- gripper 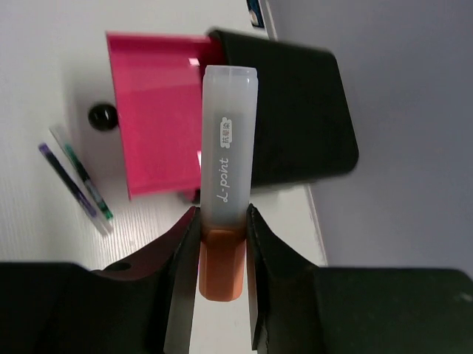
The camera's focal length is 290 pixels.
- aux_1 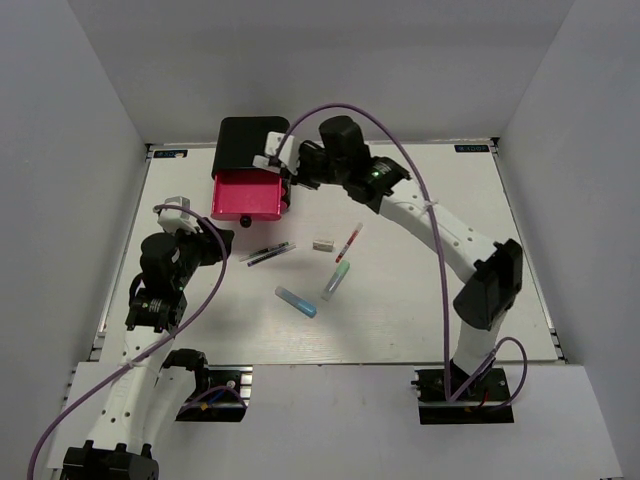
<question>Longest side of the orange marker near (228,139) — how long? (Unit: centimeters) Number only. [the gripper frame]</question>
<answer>11.1</answer>
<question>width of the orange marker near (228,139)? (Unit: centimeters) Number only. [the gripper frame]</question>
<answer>2.2</answer>
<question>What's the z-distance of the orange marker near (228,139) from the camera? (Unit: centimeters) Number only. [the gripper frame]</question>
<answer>12.6</answer>
